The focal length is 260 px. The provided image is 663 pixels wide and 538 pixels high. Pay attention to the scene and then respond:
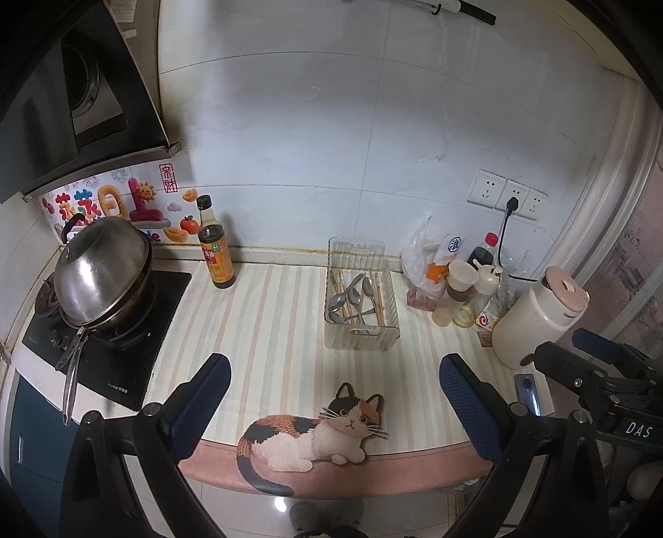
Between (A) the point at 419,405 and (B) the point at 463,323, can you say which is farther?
(B) the point at 463,323

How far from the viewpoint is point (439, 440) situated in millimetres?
393

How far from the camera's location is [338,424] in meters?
0.413

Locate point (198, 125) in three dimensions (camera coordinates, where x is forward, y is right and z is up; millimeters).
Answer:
(407, -286, 327)

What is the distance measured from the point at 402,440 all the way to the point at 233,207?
0.631 meters

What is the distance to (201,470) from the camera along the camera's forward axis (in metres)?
0.311

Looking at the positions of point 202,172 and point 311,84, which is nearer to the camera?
point 311,84

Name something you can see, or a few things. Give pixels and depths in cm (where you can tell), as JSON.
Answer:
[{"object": "clear plastic tray", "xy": [359, 246]}, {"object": "soy sauce bottle", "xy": [216, 248], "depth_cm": 51.7}, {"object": "lidded wok", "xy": [104, 277]}]

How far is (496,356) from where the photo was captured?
533 mm

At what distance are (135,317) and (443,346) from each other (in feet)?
2.340

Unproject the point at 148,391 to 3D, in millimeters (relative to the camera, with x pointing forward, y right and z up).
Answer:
(390, -389, -232)

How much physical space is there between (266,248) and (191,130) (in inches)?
14.34

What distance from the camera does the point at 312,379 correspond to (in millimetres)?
474

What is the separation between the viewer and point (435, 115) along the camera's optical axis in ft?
1.306

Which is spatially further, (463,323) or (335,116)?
(463,323)

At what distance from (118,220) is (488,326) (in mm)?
960

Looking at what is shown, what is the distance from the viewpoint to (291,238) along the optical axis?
640 millimetres

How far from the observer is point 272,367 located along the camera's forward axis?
48.2 cm
